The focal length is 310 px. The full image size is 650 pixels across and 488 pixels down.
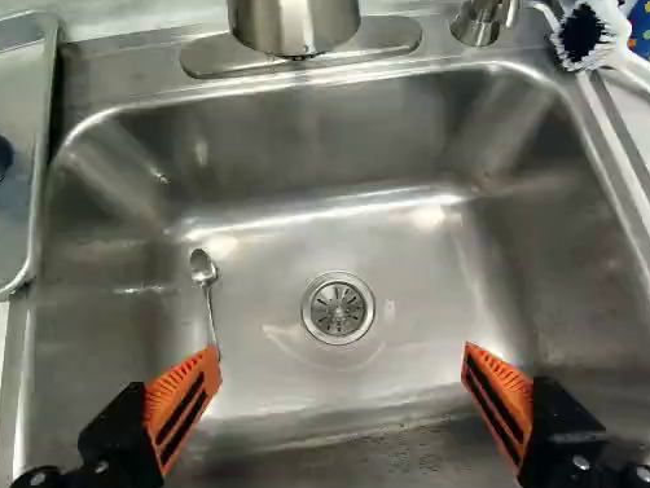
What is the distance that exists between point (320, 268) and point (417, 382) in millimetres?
226

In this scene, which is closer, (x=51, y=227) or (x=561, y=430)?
(x=561, y=430)

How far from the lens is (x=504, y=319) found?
43.4 cm

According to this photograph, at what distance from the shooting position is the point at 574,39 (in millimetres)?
324

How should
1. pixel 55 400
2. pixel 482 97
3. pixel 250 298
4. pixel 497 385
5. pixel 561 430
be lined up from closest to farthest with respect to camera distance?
1. pixel 561 430
2. pixel 497 385
3. pixel 55 400
4. pixel 482 97
5. pixel 250 298

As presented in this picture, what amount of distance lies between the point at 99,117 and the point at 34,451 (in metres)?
0.315

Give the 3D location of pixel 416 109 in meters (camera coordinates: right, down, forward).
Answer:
(0.113, -0.164, 0.397)

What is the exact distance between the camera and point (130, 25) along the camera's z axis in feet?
1.281

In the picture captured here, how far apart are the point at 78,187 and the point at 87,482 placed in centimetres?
33.5

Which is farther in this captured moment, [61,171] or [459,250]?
[459,250]

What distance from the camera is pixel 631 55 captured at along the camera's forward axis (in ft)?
1.011

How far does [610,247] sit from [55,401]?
53.4 centimetres

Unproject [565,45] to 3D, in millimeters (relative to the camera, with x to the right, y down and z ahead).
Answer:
(253, -208, 334)

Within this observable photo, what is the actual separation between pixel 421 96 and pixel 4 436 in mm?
509

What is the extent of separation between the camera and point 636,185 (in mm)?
292

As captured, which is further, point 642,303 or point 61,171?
point 61,171

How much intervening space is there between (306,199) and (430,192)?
209mm

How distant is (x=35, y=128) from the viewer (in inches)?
13.08

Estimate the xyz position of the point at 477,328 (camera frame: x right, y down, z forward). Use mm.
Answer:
(229, 127, 445)

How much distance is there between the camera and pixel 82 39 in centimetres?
38.7

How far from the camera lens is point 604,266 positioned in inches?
11.98

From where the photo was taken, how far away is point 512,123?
0.390m

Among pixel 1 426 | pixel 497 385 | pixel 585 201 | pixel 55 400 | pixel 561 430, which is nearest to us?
pixel 561 430
